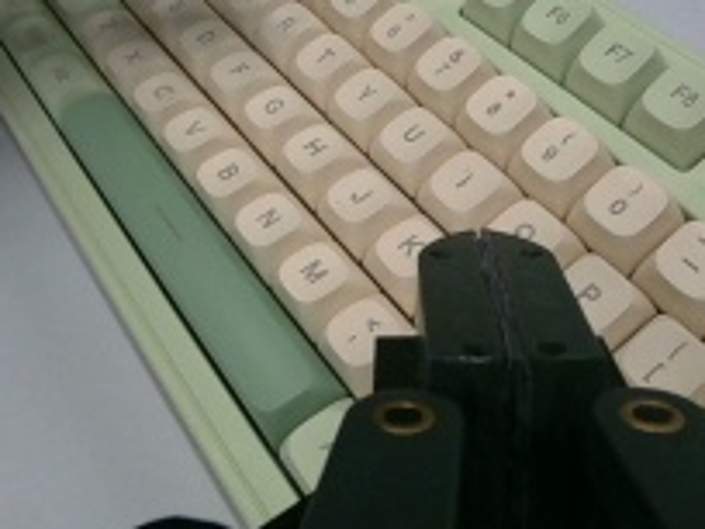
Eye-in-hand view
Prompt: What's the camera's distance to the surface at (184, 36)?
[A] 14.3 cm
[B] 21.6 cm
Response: [B] 21.6 cm

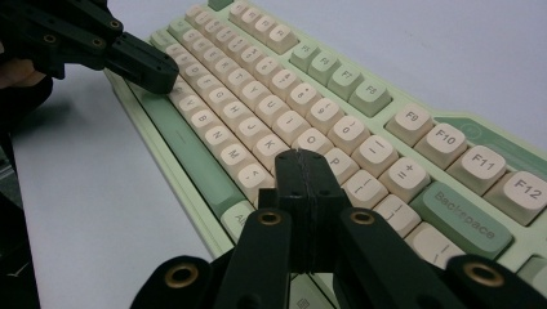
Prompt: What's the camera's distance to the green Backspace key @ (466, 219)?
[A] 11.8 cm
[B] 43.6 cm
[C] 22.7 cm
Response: [A] 11.8 cm

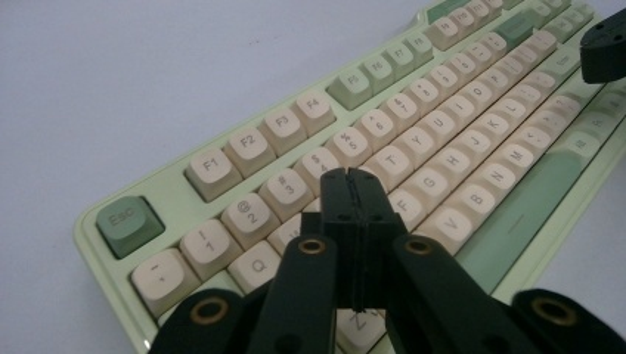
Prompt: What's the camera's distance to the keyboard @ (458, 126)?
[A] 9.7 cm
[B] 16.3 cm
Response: [B] 16.3 cm

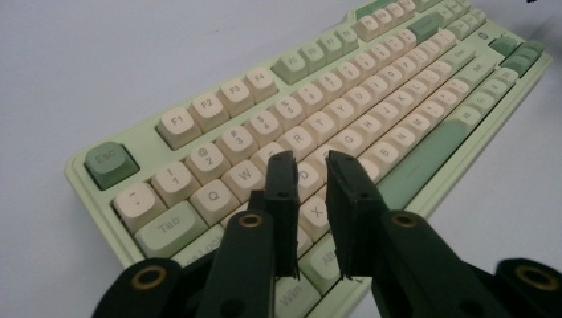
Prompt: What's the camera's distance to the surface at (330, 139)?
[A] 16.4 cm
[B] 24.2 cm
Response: [A] 16.4 cm

